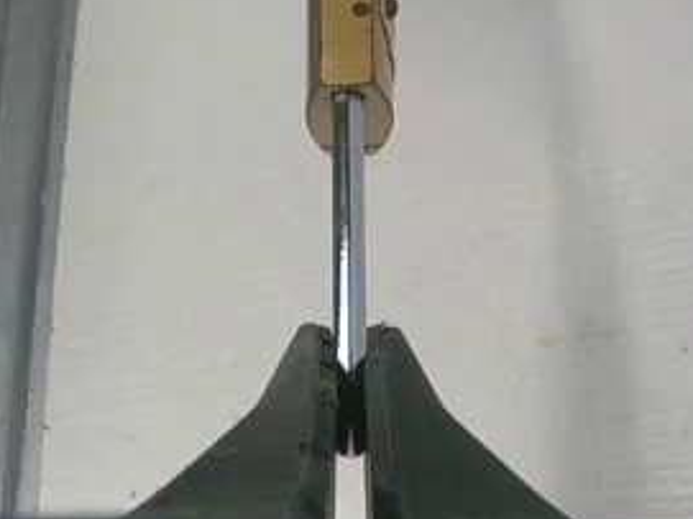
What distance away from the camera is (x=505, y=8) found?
0.35m

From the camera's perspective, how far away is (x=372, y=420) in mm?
105

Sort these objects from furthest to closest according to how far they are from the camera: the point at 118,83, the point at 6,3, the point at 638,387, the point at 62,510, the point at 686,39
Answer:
the point at 6,3 > the point at 118,83 > the point at 62,510 > the point at 686,39 > the point at 638,387

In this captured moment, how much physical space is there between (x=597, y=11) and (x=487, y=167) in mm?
66

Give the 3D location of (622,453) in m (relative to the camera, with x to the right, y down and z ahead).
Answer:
(0.080, 0.056, 0.289)

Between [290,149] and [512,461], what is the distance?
0.455ft

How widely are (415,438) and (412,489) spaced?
1.3 cm

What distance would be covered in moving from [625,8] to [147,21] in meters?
0.19

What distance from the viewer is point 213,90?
1.267ft

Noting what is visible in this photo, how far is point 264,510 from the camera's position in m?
0.08

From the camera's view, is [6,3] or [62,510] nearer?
[62,510]

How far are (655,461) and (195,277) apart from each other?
0.17 m

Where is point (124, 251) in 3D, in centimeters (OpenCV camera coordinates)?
(-8.4, -0.3, 38.0)

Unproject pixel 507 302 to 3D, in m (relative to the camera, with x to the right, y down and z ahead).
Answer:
(0.051, 0.014, 0.316)

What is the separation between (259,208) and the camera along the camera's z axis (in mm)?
362

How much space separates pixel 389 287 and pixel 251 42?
120 millimetres

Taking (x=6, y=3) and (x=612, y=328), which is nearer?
(x=612, y=328)

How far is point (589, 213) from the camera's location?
314 mm

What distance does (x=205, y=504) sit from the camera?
3.25 inches

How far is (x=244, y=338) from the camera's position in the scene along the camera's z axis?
348 mm

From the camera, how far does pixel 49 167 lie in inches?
16.10

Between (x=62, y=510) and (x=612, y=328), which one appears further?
(x=62, y=510)

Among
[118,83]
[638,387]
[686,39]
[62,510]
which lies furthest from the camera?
[118,83]
